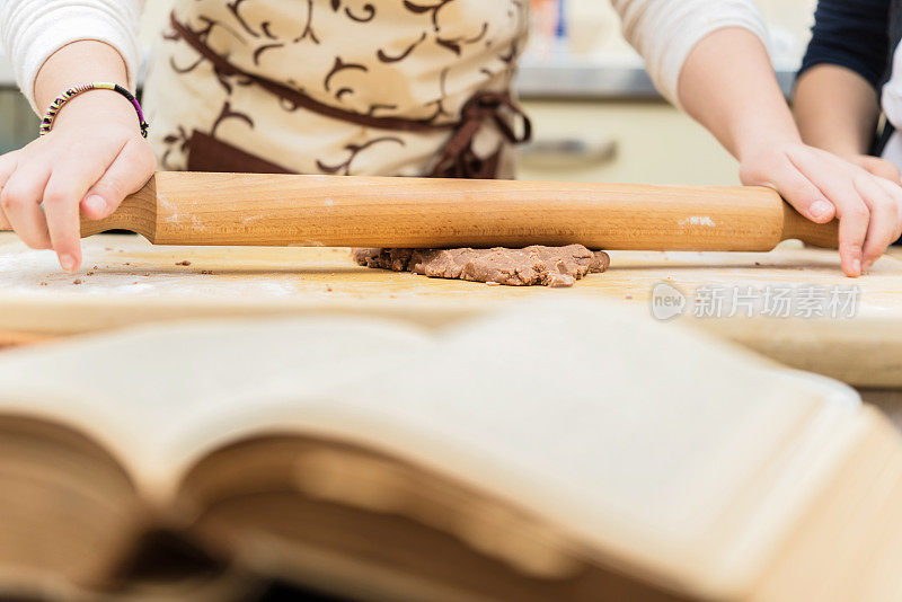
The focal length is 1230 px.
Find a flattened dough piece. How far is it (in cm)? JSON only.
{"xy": [493, 263], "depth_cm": 67.6}
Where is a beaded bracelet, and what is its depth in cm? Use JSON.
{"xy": [85, 89], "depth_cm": 67.6}
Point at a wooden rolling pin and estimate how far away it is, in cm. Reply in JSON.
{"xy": [453, 211], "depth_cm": 69.3}
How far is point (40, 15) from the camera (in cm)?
71.0
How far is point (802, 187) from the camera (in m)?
0.746
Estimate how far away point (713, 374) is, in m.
0.408
